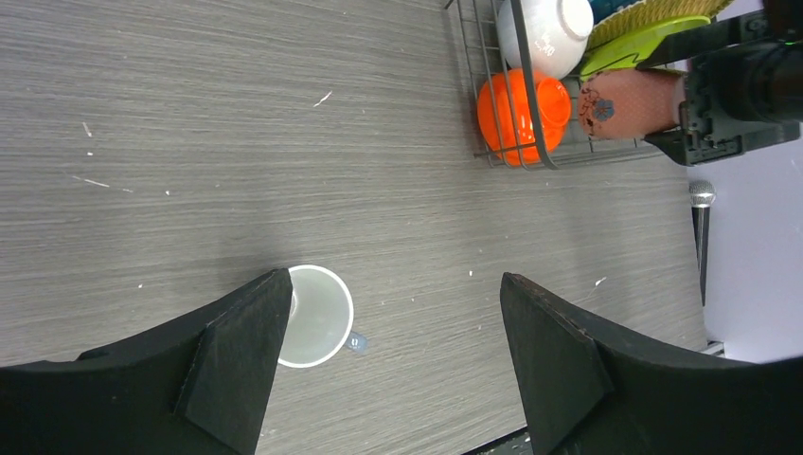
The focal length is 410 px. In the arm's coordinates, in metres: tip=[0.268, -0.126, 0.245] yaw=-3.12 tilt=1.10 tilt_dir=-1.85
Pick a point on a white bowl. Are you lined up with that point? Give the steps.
White bowl: pixel (559, 19)
Spot straight below the gripper: (261, 284)
Error right in the image ≈ 0.279 m
Error up in the image ≈ 0.286 m
Image right, in the arm's axes = (cos(yaw), sin(yaw)) = (cos(-3.12), sin(-3.12)) = (-1.000, -0.022)
Image up, in the arm's axes = (-sin(yaw), cos(yaw)) = (0.022, -1.000)
Move = error right · image right + error up · image up = 0.279 · (-1.000, -0.022) + 0.286 · (0.022, -1.000) = (-0.273, -0.292) m
Target = tip + move = (0.268, -0.126) + (-0.273, -0.292) = (-0.005, -0.418) m
Length of the move = √((-0.273)² + (-0.292)²) = 0.400 m
Lined up (within 0.02 m)? 0.400 ≥ 0.02, so no
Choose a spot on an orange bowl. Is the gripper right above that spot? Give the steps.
Orange bowl: pixel (550, 90)
Spot straight below the gripper: (261, 284)
Error right in the image ≈ 0.266 m
Error up in the image ≈ 0.203 m
Image right, in the arm's axes = (cos(yaw), sin(yaw)) = (cos(-3.12), sin(-3.12)) = (-1.000, -0.022)
Image up, in the arm's axes = (-sin(yaw), cos(yaw)) = (0.022, -1.000)
Move = error right · image right + error up · image up = 0.266 · (-1.000, -0.022) + 0.203 · (0.022, -1.000) = (-0.262, -0.209) m
Target = tip + move = (0.268, -0.126) + (-0.262, -0.209) = (0.006, -0.335) m
Length of the move = √((-0.262)² + (-0.209)²) = 0.335 m
Lined up (within 0.02 m)? 0.335 ≥ 0.02, so no
